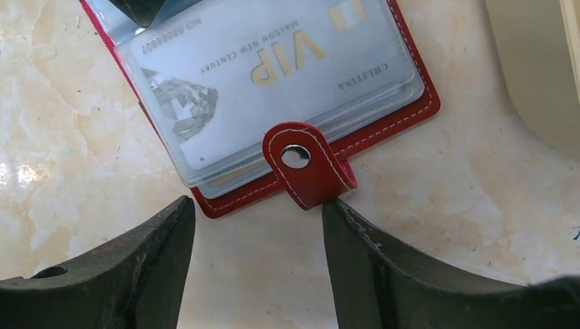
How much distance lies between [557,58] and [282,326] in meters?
0.15

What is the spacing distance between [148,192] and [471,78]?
5.42 inches

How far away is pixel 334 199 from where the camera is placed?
139 mm

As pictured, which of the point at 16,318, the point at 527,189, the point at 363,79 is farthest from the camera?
the point at 527,189

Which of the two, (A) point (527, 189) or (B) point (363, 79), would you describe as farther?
(A) point (527, 189)

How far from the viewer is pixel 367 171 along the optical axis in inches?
5.84

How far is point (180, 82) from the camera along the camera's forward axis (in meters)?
0.13

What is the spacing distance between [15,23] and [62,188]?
0.07m

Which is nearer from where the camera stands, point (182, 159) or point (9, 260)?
point (182, 159)

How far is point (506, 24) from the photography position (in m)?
0.12

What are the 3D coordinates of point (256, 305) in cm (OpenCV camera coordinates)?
(-1.6, 6.4, 16.7)

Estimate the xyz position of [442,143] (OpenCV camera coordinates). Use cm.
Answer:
(5.9, -0.8, 14.4)

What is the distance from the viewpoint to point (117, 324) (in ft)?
0.23

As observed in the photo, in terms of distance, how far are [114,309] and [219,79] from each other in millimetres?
84

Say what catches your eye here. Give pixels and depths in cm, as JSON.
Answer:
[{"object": "card holder", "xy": [393, 125], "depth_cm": 13.7}]

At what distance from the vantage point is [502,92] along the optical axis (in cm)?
13.9

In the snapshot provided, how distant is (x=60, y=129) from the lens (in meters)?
0.15

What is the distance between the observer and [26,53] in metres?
0.14
